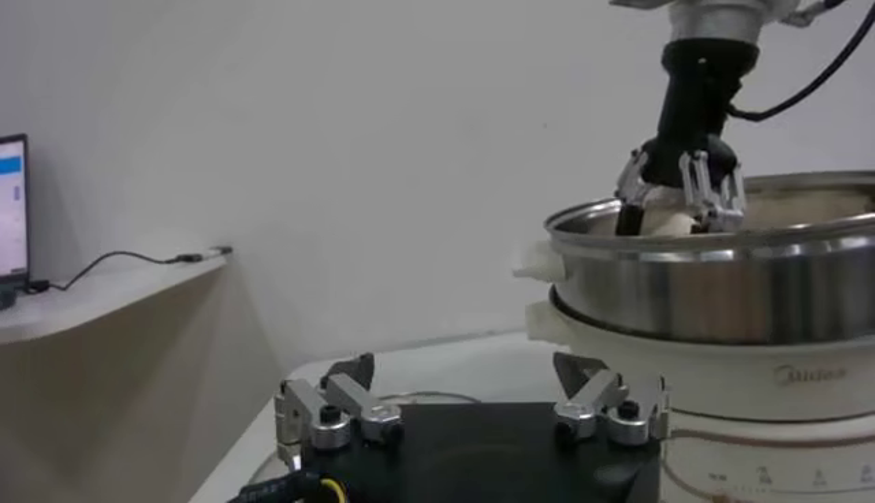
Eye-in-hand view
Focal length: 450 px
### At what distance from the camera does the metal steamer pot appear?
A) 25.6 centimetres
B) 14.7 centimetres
A)

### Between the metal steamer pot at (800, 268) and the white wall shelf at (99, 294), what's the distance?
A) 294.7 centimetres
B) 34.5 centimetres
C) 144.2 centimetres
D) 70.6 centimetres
D)

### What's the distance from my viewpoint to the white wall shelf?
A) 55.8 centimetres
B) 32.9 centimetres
A)

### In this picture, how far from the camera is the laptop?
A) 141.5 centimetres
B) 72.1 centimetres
B)

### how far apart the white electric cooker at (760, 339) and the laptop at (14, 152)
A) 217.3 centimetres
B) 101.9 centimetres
B)

